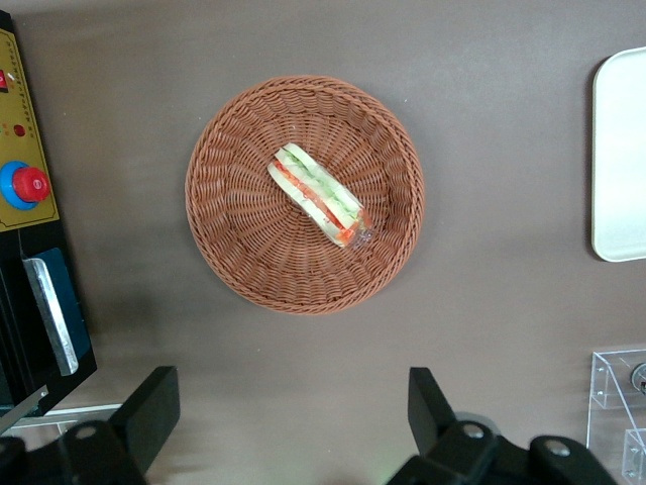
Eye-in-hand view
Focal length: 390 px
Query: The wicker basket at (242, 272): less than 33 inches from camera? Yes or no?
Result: yes
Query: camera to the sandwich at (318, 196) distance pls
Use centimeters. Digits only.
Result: 43.5
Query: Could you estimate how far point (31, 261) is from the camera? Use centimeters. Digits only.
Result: 44.6
